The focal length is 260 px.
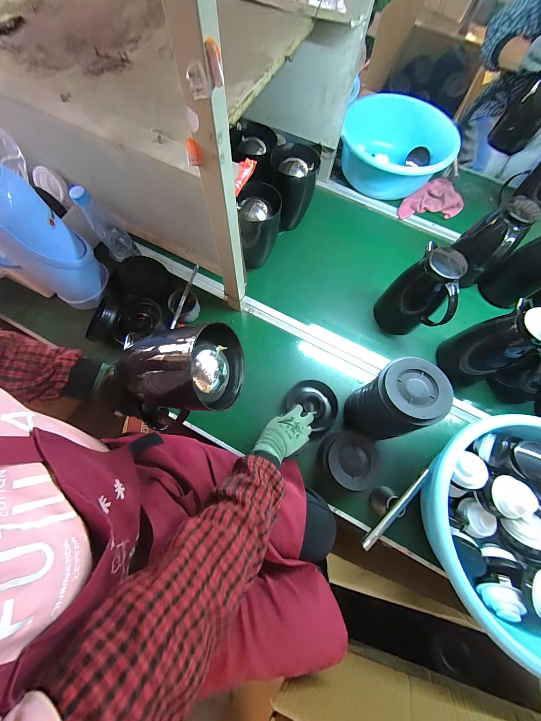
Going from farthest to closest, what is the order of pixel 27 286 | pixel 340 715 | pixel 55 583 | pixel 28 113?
pixel 27 286 → pixel 28 113 → pixel 340 715 → pixel 55 583

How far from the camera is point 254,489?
14.97 inches

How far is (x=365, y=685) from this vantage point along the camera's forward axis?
1.428 ft

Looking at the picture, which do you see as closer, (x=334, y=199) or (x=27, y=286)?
(x=27, y=286)

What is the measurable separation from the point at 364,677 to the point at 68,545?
582 mm

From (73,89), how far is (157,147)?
24.1 cm

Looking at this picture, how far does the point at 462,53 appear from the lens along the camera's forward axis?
1322mm

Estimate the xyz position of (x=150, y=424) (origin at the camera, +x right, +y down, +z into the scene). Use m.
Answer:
(-0.197, 0.104, 0.418)

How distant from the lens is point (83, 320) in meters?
0.737

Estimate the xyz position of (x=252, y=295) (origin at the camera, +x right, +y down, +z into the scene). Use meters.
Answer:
(-0.050, -0.185, 0.730)

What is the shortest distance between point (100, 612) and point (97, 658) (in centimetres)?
3.7

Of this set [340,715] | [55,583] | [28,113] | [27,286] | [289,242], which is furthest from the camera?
[289,242]

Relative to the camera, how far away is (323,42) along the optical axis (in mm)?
572

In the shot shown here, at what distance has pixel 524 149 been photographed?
878 mm

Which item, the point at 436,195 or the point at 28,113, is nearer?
the point at 28,113

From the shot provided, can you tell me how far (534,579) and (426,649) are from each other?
30.2 centimetres

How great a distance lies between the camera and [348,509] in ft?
1.804

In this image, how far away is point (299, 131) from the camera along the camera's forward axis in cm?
77.8

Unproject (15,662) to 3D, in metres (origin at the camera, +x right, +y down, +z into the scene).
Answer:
(-0.172, 0.204, 0.172)

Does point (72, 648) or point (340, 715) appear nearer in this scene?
point (72, 648)

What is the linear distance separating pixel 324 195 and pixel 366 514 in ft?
3.168

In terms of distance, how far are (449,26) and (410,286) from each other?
7.155 ft

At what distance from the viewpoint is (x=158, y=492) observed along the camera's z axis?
1.432 ft
